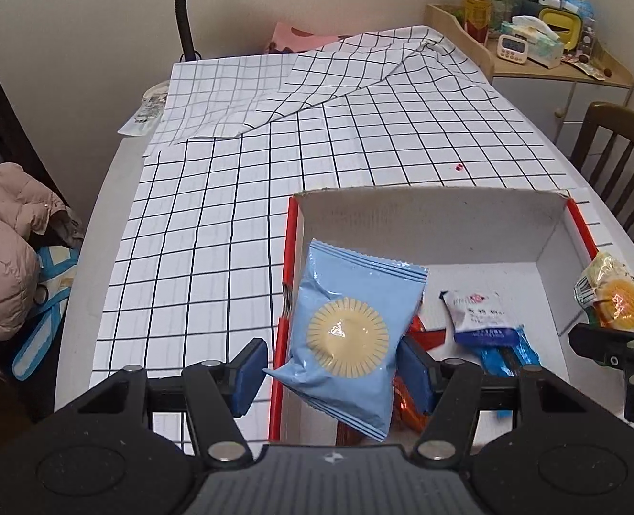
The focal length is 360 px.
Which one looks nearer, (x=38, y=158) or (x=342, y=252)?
(x=342, y=252)

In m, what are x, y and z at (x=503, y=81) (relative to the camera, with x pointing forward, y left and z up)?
(0.669, -0.424, 0.407)

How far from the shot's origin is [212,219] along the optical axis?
46.5 cm

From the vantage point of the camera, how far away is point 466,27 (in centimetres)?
69.7

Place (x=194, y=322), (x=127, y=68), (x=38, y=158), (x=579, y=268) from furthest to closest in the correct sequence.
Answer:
(x=38, y=158)
(x=127, y=68)
(x=194, y=322)
(x=579, y=268)

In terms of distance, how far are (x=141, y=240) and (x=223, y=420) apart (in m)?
0.45

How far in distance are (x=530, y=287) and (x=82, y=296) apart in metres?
0.56

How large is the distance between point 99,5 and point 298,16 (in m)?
0.54

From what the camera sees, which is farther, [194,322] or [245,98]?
[245,98]

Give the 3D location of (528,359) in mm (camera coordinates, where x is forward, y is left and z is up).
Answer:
(272, -189, -93)

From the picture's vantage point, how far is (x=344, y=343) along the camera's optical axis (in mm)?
145

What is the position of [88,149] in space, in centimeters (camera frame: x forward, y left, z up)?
(93.6, 73.1, 34.3)

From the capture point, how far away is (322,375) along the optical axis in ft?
0.46

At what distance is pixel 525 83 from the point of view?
2.222 feet

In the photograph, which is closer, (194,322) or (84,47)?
(194,322)

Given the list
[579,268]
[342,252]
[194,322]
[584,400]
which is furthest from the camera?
[194,322]

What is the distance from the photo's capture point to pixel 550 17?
0.68 meters

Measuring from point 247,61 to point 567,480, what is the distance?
0.85 metres

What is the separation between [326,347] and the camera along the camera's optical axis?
5.68 inches

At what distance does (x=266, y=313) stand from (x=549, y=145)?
0.55 m

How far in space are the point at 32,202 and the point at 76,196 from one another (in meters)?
0.34

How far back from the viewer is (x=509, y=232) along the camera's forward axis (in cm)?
34.3

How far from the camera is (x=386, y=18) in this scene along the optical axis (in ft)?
2.71
